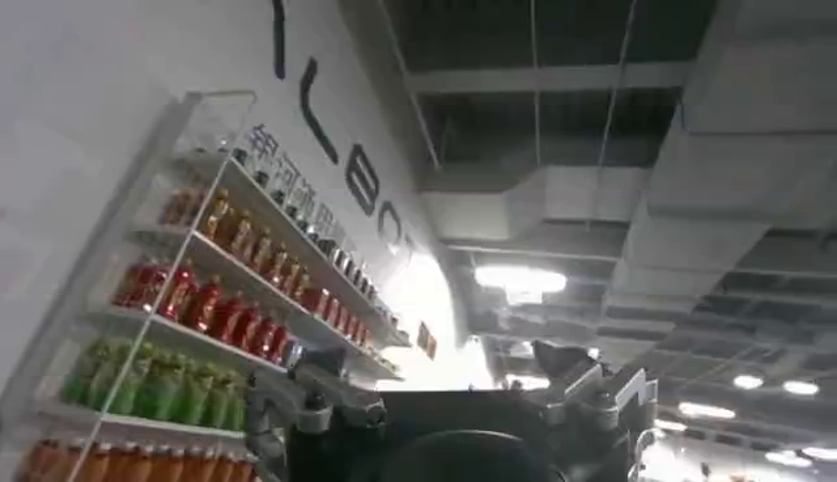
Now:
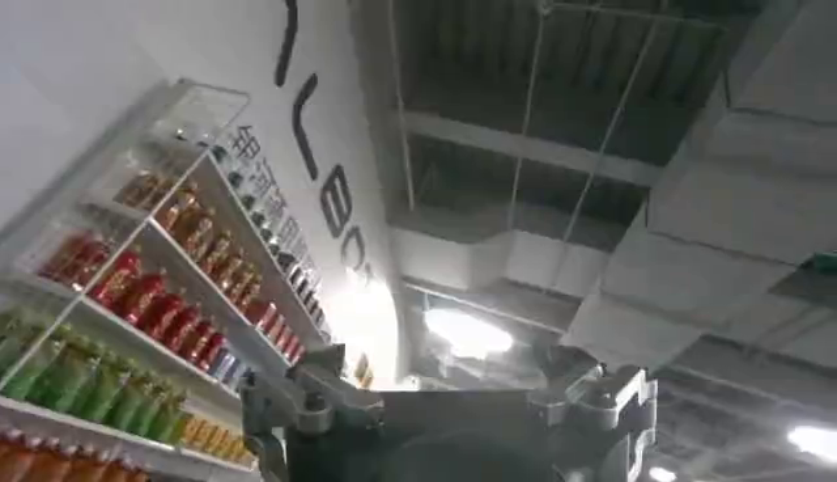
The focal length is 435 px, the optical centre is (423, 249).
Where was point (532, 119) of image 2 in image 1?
[541, 49]
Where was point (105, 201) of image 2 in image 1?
[150, 225]
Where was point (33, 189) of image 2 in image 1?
[86, 229]
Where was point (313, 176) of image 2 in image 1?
[334, 160]
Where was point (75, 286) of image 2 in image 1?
[145, 307]
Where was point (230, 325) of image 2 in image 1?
[290, 317]
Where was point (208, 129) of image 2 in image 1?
[224, 135]
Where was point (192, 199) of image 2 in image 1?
[227, 205]
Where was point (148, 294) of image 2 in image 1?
[209, 302]
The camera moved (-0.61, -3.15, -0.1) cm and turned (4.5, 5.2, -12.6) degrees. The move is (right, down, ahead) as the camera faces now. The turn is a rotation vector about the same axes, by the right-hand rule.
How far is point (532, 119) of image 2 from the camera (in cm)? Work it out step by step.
Same point in image 1: (541, 49)
Lens distortion: small
Without the rotation = (541, 49) rotated by (-4.5, -5.2, 12.6) degrees = (532, 117)
Shift in y = 117 - 119 = -2 px, too small to triangulate
Depth ≈ 355.3 cm
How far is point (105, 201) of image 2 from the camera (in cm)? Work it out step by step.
Same point in image 1: (150, 225)
Lens distortion: small
Without the rotation = (150, 225) rotated by (-4.5, -5.2, 12.6) degrees = (103, 192)
Shift in y = 192 - 201 = -9 px, too small to triangulate
Depth ≈ 143.8 cm
